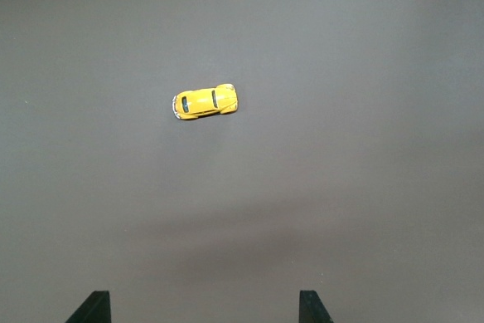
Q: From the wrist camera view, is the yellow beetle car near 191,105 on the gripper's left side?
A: Yes
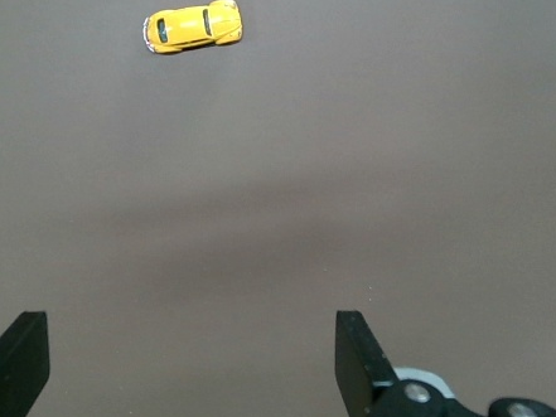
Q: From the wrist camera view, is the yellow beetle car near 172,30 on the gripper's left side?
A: Yes
